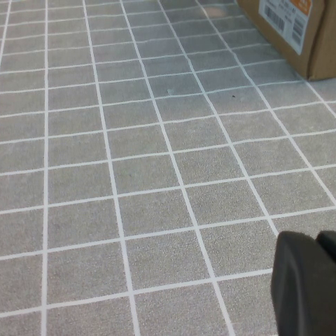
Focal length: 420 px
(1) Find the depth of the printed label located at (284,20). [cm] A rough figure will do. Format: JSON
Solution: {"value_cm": 43}
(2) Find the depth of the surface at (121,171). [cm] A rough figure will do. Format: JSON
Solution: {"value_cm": 32}
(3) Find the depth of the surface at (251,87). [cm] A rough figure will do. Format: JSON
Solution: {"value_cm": 40}
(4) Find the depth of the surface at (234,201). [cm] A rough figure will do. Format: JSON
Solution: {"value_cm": 29}
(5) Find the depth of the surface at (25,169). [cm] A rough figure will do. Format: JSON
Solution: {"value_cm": 32}
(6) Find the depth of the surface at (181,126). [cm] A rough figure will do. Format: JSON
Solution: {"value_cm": 36}
